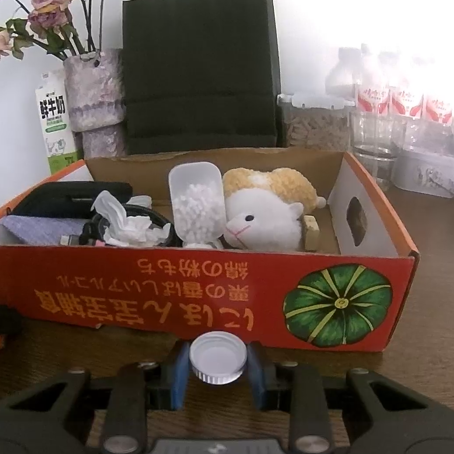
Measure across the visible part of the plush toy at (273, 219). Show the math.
Actual span ≈ 5.9 cm
Edges: (227, 218), (300, 221)
Apparent span = √((300 - 227)² + (221 - 218)²) = 73 px
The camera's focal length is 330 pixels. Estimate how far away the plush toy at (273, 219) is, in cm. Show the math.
Distance from the camera = focal length · actual span / apparent span = 330 · 5.9 / 73 = 26.7 cm
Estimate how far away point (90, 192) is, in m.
0.28
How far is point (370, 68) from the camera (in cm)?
42.1
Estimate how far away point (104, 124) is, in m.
0.52
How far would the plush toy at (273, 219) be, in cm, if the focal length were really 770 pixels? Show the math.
Distance from the camera = focal length · actual span / apparent span = 770 · 5.9 / 73 = 62.2 cm
